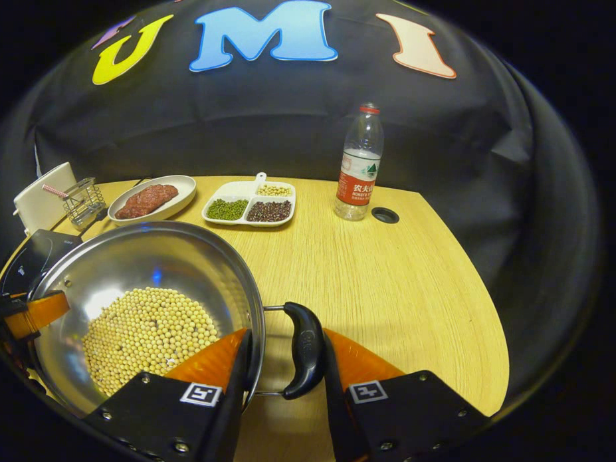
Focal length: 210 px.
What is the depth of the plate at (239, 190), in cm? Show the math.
Real size: about 16.8 cm
Edge pixels: (208, 199), (295, 199)
Size in the image = 295 - 208 = 87 px
Distance = focal length * real size / size in the image = 210 * 16.8 / 87 = 40.6 cm
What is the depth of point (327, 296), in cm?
23.4
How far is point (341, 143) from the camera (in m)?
0.423
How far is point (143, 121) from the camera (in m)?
0.419
